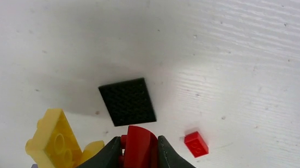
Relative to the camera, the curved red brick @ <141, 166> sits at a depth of 125mm.
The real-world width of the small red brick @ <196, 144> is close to 20mm.
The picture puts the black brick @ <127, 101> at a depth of 213mm.
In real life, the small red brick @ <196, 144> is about 29mm long.
